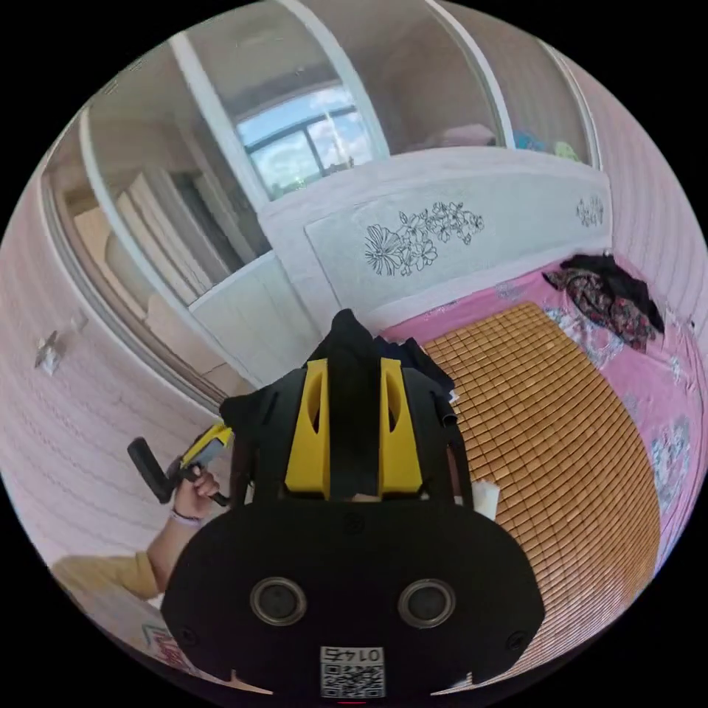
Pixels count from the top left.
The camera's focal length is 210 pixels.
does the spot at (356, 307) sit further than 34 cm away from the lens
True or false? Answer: true
